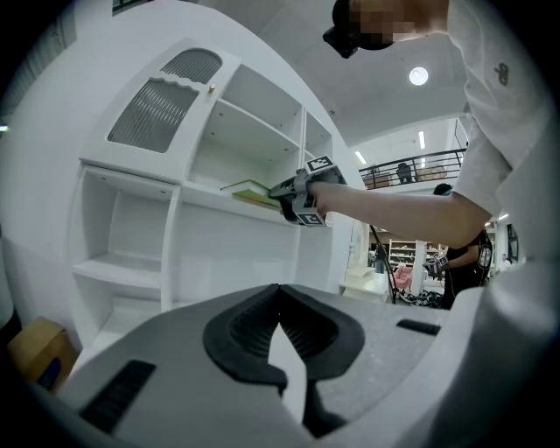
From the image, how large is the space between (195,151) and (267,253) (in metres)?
0.574

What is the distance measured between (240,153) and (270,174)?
193 mm

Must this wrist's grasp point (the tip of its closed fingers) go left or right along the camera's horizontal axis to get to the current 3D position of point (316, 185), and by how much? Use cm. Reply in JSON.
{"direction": "right", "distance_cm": 6.8}

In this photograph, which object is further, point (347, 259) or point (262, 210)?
point (347, 259)

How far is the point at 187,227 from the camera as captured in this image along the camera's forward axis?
1.557ft

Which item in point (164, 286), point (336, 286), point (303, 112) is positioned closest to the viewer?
point (164, 286)

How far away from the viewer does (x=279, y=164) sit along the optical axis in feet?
2.109

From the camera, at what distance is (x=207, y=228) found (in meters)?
0.526

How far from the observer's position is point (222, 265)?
22.10 inches

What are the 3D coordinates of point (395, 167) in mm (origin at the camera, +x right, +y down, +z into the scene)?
(3719, -1797, 3296)

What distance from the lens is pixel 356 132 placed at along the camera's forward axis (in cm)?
360.2

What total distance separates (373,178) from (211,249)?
450.8cm

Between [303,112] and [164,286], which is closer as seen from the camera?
[164,286]

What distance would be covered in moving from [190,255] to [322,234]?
26.24 inches

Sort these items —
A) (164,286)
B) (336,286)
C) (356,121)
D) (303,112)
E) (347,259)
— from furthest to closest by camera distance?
(356,121) → (347,259) → (336,286) → (303,112) → (164,286)

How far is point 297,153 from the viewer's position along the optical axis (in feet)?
1.798

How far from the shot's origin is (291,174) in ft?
1.834

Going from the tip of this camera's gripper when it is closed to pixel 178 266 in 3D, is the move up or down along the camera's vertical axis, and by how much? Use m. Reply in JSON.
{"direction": "down", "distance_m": 0.123}

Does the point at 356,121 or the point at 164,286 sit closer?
the point at 164,286

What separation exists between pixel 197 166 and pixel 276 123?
56.5 cm

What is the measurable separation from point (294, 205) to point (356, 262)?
4.988 ft

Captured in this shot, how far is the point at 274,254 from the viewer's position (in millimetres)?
741

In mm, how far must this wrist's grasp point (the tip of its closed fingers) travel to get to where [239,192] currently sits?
293

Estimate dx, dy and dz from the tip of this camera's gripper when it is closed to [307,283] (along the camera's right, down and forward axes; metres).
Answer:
(0.158, 0.309, 0.638)

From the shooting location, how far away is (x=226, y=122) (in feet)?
1.367

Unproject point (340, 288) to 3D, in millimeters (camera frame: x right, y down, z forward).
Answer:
(632, 680, 1224)

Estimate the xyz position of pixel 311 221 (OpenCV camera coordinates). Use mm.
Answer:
(65, -2, 271)
